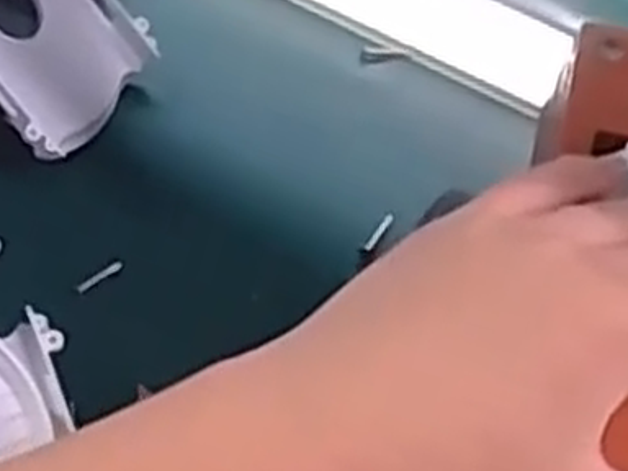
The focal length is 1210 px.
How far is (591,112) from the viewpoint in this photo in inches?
14.49

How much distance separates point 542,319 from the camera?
0.275 meters

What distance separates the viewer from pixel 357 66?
0.459 m

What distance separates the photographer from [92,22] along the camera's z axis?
1.404ft

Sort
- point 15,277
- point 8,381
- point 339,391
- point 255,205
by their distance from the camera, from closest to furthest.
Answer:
point 339,391, point 8,381, point 15,277, point 255,205

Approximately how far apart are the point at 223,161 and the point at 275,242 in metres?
0.036

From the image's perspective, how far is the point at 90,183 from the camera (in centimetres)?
41.3

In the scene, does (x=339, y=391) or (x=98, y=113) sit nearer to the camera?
(x=339, y=391)

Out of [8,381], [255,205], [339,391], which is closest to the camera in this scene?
[339,391]

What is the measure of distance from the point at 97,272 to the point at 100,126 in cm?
5.6

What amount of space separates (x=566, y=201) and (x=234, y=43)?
0.167 m

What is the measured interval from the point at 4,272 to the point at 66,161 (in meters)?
0.049

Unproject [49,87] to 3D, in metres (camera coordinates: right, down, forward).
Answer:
(-0.089, -0.051, 0.405)

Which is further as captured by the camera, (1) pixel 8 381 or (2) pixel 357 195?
(2) pixel 357 195

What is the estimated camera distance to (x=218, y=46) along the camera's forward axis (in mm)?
452

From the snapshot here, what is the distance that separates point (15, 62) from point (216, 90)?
8.0 cm

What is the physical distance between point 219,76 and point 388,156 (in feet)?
0.222

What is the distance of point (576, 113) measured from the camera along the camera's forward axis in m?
0.368

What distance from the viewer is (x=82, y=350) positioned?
0.392 metres

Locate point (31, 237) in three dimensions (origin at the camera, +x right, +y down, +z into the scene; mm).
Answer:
(-93, 0, 393)

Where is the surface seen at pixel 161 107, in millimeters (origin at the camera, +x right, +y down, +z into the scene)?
(-55, -47, 437)

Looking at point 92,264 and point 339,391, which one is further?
point 92,264

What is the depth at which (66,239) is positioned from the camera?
1.311 ft
